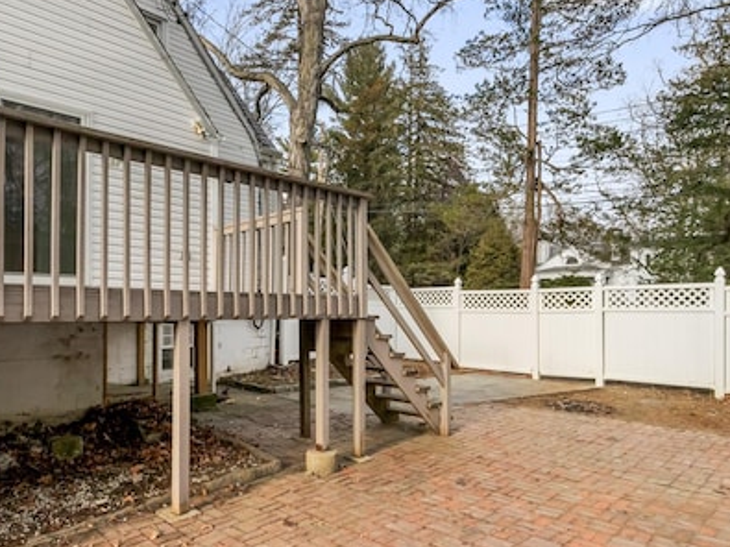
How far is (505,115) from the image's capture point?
15.8 metres

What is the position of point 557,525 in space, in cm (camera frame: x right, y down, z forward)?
(132, 176, 382)

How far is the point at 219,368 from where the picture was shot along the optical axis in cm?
1053

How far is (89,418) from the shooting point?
6000 millimetres

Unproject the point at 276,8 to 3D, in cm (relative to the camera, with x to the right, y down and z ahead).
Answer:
(-218, -636, 1344)

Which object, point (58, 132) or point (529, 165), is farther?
point (529, 165)

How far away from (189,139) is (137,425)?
148 inches

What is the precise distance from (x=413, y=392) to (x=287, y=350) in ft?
23.5

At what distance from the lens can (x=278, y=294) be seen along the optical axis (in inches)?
181

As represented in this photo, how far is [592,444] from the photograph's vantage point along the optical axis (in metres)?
6.12

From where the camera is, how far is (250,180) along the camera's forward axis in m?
4.43

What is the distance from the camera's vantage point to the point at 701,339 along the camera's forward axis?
9252mm

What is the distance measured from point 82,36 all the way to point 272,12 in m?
8.17

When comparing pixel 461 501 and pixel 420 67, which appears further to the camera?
pixel 420 67

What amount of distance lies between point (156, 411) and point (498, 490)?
425 cm

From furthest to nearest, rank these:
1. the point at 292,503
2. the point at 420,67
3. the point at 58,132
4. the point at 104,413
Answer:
the point at 420,67, the point at 104,413, the point at 292,503, the point at 58,132

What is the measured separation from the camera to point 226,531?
3590mm

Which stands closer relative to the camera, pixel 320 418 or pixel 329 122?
pixel 320 418

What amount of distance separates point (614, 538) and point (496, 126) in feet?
45.0

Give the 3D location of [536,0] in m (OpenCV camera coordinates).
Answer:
(4.17, -6.67, 14.16)

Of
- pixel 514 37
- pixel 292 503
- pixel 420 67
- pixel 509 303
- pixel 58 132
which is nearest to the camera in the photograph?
pixel 58 132

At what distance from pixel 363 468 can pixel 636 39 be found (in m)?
12.3

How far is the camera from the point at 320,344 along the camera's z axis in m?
5.06
